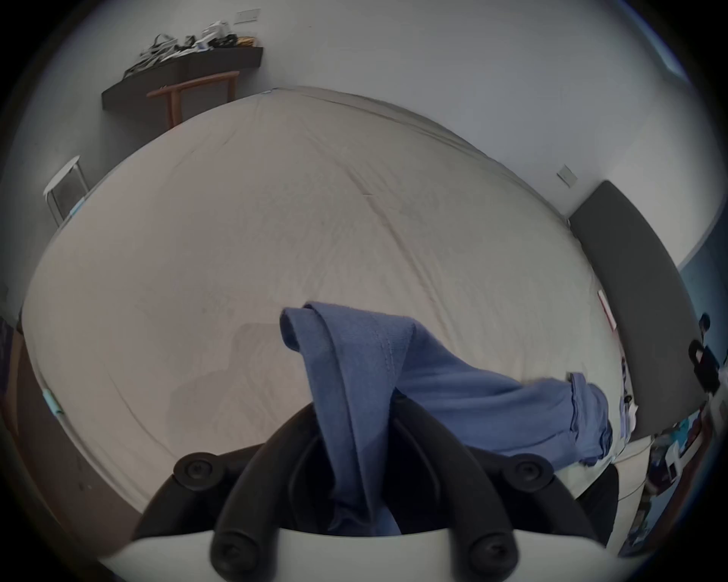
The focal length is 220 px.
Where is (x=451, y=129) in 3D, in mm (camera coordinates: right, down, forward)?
(482, -901, 911)

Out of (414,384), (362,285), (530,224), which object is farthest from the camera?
(530,224)

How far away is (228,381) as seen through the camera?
0.151m

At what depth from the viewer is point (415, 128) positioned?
0.717m

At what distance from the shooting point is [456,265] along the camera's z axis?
0.312m

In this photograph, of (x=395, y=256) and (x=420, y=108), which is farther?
(x=420, y=108)

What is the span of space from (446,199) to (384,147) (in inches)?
8.75

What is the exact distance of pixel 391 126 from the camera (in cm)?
62.7

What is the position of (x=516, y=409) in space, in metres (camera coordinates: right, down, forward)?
(0.200, 0.154, 0.209)

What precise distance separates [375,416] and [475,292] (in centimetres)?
27.6

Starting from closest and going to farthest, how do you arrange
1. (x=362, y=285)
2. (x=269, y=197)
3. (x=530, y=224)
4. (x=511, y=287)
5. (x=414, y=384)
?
(x=414, y=384), (x=362, y=285), (x=269, y=197), (x=511, y=287), (x=530, y=224)

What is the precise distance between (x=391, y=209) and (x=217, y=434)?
36.8cm

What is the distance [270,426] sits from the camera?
145 mm

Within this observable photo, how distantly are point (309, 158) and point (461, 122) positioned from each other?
105.5 centimetres

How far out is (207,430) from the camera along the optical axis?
0.406 ft

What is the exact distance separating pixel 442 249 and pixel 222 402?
1.127ft

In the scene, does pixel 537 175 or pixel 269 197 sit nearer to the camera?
pixel 269 197

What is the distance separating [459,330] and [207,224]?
0.347 meters

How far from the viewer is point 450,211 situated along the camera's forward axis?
39.6 cm

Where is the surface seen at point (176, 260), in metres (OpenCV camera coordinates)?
(-0.215, -0.036, 0.183)

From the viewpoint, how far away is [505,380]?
22.4 centimetres

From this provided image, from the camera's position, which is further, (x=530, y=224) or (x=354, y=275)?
(x=530, y=224)

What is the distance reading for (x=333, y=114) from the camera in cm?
54.8
